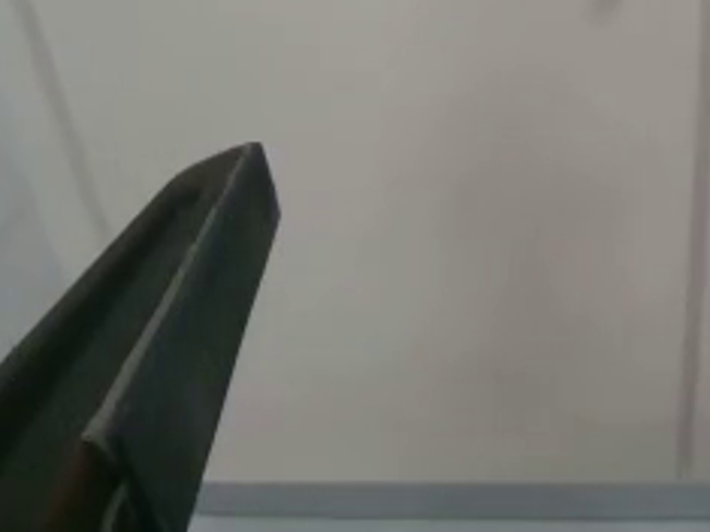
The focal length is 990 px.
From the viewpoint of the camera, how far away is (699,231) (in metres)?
0.61

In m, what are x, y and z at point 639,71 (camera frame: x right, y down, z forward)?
(0.167, -0.115, 0.555)

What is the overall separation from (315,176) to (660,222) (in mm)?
224

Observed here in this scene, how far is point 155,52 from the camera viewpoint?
61.0cm

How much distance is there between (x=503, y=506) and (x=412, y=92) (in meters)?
0.41

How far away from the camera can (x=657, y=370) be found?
2.262 ft

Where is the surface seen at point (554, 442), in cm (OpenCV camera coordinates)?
(15.4, 13.8, 74.9)

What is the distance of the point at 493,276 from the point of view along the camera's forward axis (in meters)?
0.66

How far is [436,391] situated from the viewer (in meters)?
0.73

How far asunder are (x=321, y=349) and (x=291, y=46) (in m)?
0.23

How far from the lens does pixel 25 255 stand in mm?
690

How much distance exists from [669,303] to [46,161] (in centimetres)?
41.8

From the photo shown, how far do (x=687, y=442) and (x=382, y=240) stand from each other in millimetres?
290

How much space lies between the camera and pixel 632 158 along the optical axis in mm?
591

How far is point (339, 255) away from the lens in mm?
675

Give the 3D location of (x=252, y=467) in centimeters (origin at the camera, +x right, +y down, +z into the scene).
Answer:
(-7.6, 15.8, 81.2)

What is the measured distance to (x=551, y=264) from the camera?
64.9 cm
